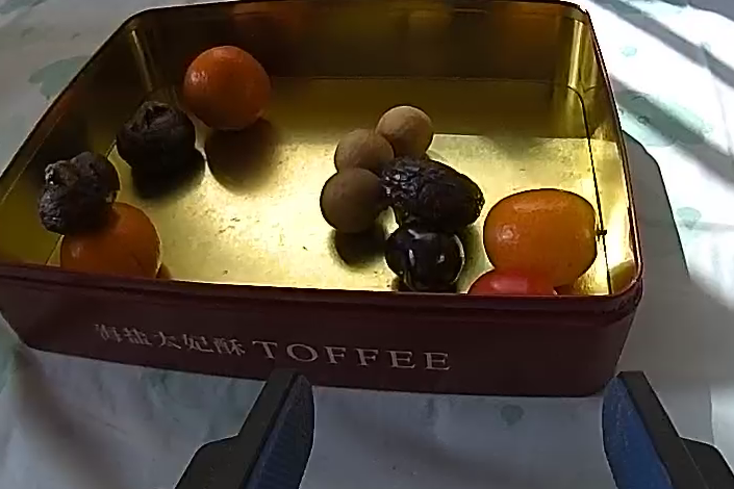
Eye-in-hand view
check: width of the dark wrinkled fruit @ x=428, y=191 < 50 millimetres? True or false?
true

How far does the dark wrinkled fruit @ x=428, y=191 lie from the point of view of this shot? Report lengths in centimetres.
roughly 23.0 centimetres

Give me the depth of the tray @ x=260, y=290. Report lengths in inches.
roughly 6.7 inches

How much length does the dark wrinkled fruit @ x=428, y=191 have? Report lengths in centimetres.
roughly 3.7 centimetres

